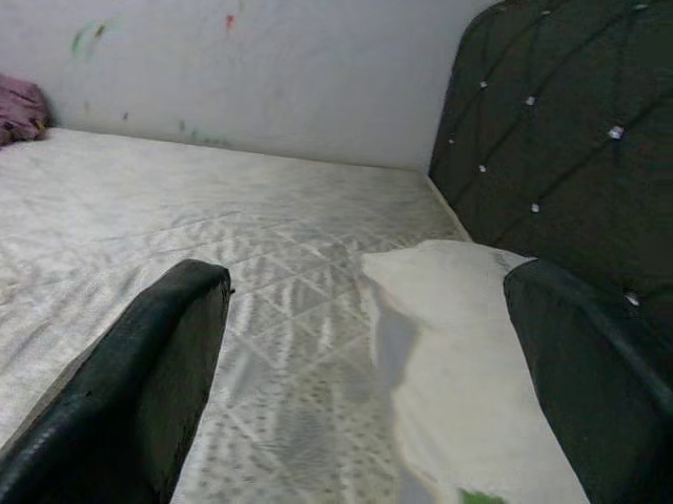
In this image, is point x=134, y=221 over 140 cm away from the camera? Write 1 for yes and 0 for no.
0

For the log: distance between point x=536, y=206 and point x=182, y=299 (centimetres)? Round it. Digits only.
83

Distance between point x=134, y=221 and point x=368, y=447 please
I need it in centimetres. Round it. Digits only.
68

